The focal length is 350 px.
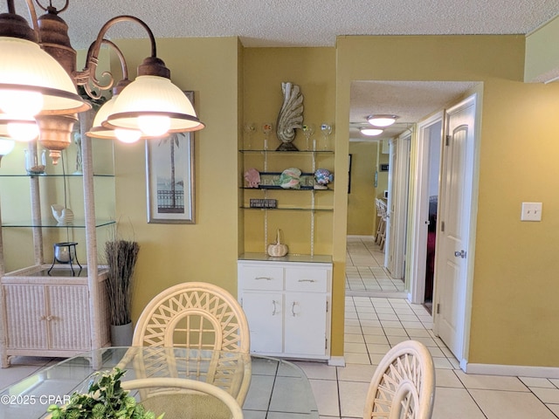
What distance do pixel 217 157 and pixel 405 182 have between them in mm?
2629

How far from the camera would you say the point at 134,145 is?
2.74 m

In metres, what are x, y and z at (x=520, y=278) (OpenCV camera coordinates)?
(1.74, 0.50, 2.55)

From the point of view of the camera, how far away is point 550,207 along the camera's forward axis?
2.48 metres

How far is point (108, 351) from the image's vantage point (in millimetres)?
1791

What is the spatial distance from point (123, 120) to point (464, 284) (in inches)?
102

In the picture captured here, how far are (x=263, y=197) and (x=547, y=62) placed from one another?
83.6 inches

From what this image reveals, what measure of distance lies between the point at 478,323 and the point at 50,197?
3553mm

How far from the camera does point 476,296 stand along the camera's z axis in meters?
2.59

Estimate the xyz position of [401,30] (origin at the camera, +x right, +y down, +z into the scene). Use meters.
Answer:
(0.84, -1.23, 2.43)

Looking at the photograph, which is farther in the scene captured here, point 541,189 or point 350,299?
point 350,299

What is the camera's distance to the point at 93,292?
2.53 metres

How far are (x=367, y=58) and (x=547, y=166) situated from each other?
1469mm

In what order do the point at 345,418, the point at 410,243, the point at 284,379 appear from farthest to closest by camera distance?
the point at 410,243 → the point at 345,418 → the point at 284,379

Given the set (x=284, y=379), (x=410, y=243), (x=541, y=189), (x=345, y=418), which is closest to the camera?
(x=284, y=379)

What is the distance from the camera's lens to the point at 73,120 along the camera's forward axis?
44.3 inches

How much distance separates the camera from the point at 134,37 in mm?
2650

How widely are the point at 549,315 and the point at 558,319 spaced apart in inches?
2.6

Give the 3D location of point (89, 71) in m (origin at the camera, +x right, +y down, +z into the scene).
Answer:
(-0.63, -0.46, 1.17)

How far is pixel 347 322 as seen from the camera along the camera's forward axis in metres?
3.51

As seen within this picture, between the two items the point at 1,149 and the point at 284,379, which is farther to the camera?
the point at 1,149

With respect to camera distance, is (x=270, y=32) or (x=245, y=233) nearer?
(x=270, y=32)

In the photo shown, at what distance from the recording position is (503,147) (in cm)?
248
